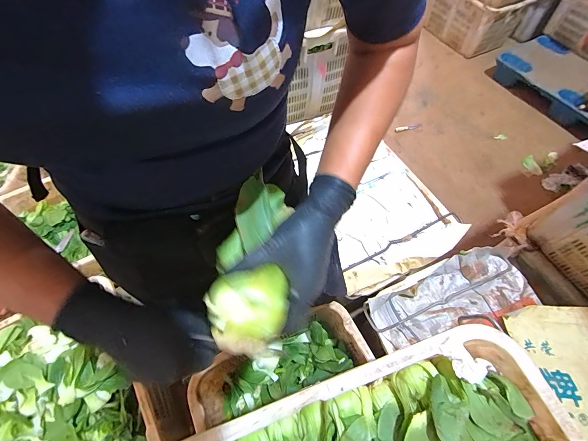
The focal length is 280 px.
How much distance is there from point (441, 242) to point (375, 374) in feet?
2.19

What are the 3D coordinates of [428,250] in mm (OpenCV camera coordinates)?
(446, 99, 937)

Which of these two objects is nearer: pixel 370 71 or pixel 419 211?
pixel 370 71

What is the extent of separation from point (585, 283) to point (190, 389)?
1.20 meters

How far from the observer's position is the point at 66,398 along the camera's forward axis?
838 mm

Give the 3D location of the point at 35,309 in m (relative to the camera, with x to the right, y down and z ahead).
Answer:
(-0.217, 0.075, 0.236)

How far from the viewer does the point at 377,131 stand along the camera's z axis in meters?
0.29

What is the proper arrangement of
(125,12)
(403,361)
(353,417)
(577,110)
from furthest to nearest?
(577,110), (353,417), (403,361), (125,12)

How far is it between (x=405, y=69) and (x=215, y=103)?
0.732ft

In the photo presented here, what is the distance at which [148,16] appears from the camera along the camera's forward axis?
0.443 feet

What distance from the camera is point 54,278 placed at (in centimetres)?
25.4

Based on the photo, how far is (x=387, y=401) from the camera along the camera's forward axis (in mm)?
507

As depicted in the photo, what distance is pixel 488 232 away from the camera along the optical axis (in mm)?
1646

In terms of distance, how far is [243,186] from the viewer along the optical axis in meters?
0.31

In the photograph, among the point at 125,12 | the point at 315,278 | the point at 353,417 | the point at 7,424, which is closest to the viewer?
the point at 125,12

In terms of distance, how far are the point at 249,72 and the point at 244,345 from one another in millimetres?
215

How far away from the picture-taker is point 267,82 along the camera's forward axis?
180mm

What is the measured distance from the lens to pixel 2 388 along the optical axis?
854mm

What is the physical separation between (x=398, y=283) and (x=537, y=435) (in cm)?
46.8

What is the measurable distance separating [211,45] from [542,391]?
0.61 meters

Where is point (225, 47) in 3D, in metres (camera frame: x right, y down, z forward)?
(-0.037, -0.093, 0.152)

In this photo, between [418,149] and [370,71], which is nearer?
[370,71]
